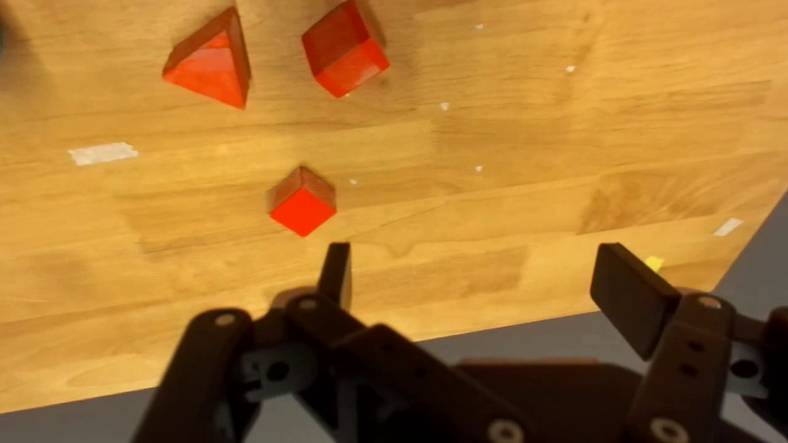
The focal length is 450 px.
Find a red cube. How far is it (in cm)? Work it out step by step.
Position in the image: (346, 56)
Edge pixels: (311, 69), (370, 32)
Size in pixels = √((370 - 311)² + (69 - 32)²) = 70 px
Real size ≈ 4.0 cm
Distance = focal length · real size / size in pixels = 450 · 4.0 / 70 = 25.7 cm
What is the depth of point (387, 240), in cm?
41.6
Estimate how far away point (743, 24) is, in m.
0.333
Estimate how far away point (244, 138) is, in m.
0.326
